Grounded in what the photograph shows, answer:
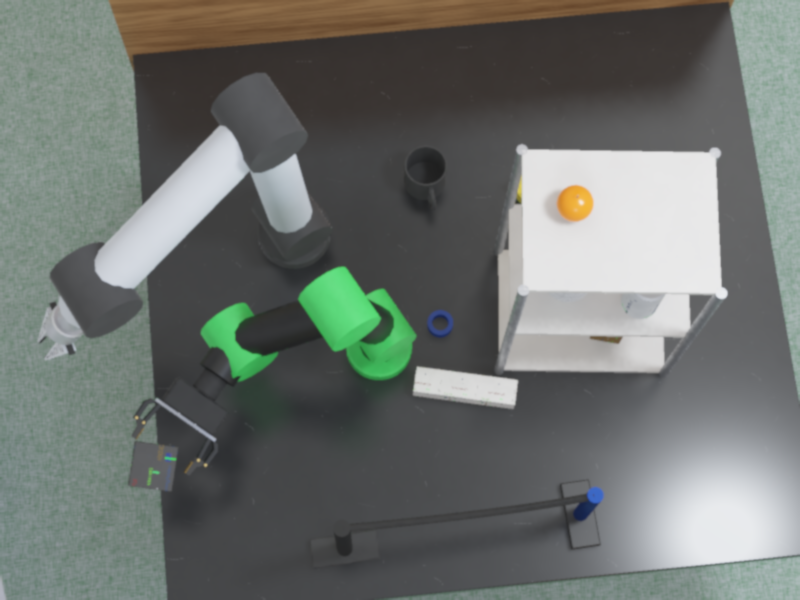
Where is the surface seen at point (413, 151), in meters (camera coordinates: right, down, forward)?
(0.026, -0.288, 3.152)

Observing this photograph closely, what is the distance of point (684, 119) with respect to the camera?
3268mm

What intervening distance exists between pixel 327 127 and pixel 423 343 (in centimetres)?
48.5

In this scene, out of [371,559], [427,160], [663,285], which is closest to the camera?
[663,285]

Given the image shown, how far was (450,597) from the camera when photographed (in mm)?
3623

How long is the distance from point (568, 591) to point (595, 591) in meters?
0.060

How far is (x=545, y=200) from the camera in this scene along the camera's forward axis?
2636 millimetres

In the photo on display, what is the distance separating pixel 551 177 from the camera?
2.647m

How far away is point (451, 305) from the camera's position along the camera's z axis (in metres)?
3.153

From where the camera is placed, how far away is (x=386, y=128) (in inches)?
128.08

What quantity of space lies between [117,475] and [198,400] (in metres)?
0.942

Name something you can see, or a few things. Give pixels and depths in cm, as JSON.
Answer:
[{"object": "box", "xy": [465, 387], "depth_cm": 306.9}]

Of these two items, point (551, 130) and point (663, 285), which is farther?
point (551, 130)

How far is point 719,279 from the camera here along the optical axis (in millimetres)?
2603

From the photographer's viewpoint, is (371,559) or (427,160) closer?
(371,559)

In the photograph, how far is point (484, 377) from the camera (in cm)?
307.5

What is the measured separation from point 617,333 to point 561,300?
11.4 cm

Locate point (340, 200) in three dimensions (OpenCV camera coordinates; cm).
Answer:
(-11.8, -19.7, 321.0)
